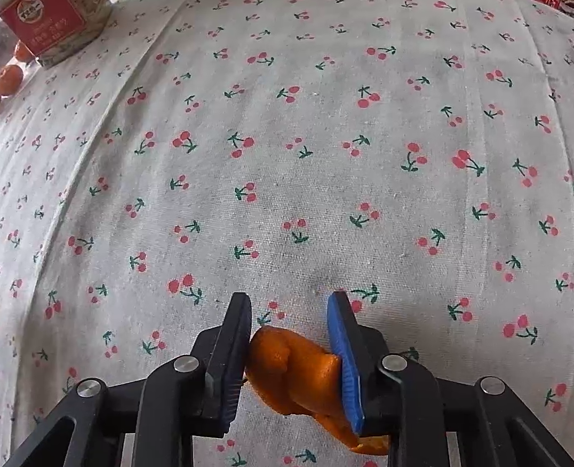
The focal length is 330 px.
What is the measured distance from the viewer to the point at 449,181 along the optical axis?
14.4 centimetres

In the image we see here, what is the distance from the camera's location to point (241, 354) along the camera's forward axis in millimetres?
94

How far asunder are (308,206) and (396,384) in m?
0.097

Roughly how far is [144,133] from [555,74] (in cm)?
28.6

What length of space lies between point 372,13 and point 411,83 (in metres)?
0.078

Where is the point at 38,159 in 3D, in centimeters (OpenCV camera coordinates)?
(-19.6, -5.5, 19.9)

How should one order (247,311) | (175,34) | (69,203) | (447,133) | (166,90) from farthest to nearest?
1. (175,34)
2. (166,90)
3. (69,203)
4. (447,133)
5. (247,311)

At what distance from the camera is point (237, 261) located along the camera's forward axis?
14.9 cm

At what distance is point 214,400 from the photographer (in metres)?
0.070

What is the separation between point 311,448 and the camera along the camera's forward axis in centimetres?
11.4

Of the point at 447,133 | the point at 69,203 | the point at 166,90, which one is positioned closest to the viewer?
the point at 447,133

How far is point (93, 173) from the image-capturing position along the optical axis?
7.10 inches

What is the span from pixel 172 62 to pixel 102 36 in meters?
0.129

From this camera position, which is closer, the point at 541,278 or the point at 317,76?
the point at 541,278

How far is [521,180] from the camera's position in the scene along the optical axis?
0.447 ft

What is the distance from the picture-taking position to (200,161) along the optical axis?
0.565 feet

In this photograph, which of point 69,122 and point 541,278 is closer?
point 541,278

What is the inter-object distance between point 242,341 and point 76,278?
0.123 m

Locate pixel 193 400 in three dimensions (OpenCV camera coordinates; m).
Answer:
(-0.022, 0.040, 0.070)

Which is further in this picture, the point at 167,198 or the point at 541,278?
the point at 167,198

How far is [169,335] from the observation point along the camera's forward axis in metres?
0.142

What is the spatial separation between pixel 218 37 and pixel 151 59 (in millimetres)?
55

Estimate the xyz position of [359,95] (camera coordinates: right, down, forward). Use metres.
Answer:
(0.041, -0.077, 0.170)
